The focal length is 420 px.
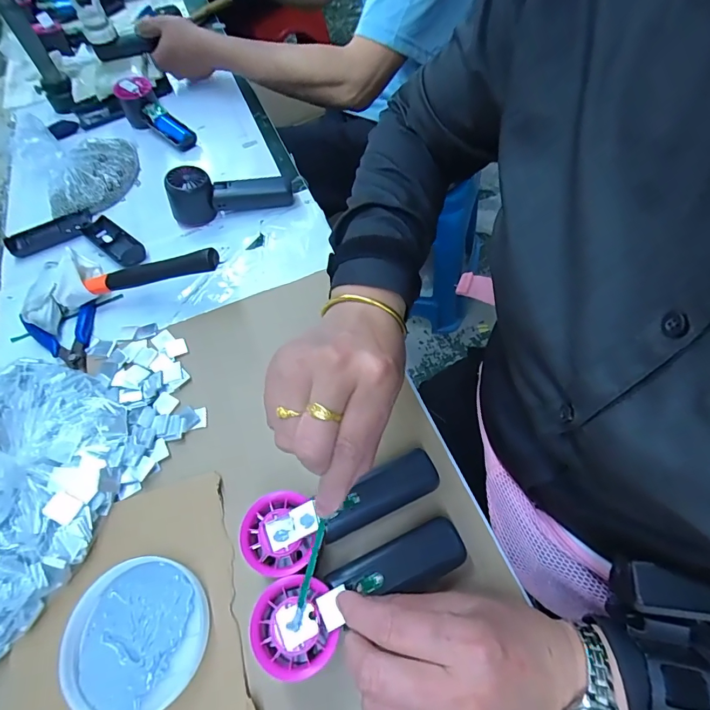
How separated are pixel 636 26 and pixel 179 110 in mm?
724

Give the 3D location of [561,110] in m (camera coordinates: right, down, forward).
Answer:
(0.106, -0.125, 0.214)

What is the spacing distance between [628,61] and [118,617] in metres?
0.468

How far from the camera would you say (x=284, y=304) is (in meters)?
0.480

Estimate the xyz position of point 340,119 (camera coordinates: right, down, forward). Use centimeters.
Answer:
(-2.7, -44.6, 79.1)

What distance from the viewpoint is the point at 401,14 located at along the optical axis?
1.843ft

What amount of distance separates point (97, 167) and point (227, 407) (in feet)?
1.431

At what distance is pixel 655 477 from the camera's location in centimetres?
19.5

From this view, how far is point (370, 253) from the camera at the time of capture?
31.0 centimetres

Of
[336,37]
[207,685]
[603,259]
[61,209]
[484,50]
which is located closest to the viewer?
[603,259]

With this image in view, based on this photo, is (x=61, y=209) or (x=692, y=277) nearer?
(x=692, y=277)

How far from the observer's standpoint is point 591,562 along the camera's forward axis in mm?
326

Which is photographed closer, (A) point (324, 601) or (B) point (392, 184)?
(A) point (324, 601)

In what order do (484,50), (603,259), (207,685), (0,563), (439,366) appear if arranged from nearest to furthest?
1. (603,259)
2. (484,50)
3. (207,685)
4. (0,563)
5. (439,366)

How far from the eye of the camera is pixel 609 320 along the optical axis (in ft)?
0.683

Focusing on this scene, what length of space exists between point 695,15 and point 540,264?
112 millimetres

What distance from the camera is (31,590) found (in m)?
0.322

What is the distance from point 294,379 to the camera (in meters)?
0.241

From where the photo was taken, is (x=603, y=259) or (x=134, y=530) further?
(x=134, y=530)

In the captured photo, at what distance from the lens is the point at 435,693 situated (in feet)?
0.671

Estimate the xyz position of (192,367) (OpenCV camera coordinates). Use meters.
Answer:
(-0.169, 0.013, 0.433)

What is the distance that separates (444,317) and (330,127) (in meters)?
0.667

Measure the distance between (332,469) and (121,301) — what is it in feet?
1.275
